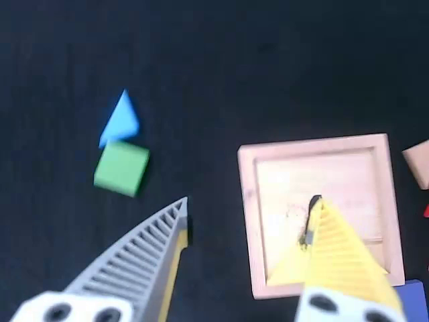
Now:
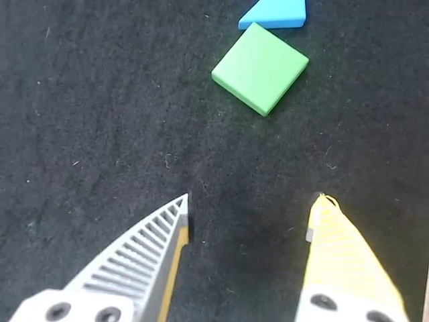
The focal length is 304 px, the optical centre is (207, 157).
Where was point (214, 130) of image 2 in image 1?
[108, 213]
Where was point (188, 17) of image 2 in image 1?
[67, 144]
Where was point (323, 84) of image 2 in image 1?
[163, 163]
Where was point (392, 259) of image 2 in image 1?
[228, 251]
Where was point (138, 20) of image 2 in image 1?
[34, 156]
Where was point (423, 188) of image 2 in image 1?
[233, 206]
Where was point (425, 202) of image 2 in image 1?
[237, 214]
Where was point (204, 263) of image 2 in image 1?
hidden
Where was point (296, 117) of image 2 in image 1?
[154, 188]
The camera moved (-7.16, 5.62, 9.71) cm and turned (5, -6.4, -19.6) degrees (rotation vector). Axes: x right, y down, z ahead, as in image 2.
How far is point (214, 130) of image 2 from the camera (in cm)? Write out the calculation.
In image 1: (108, 213)
Lens distortion: small
Without the rotation = (108, 213) rotated by (-5, 6.4, 19.6) degrees = (126, 208)
Parallax in x = 126 − 214 = -88 px
Pixels from centre = 126 − 207 = -81 px
Depth = (focal length × move right − pixels from centre × move ahead) ÷ parallax = (304 × (-7.16) − (-81) × 9.71) ÷ (-88) = (-2176.64 − (-786.51)) ÷ (-88) = -1390.13 ÷ (-88) = 15.8 cm
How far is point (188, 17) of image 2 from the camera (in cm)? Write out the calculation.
In image 1: (67, 144)
Lens distortion: small
Without the rotation = (67, 144) rotated by (-5, 6.4, 19.6) degrees = (114, 132)
Parallax in y = 132 − 17 = 115 px
Pixels from centre = 132 − 157 = -25 px
Depth = (focal length × move down − pixels from centre × move ahead) ÷ parallax = (304 × 5.62 − (-25) × 9.71) ÷ 115 = (1708.48 − (-242.75)) ÷ 115 = 1951.23 ÷ 115 = 17.0 cm
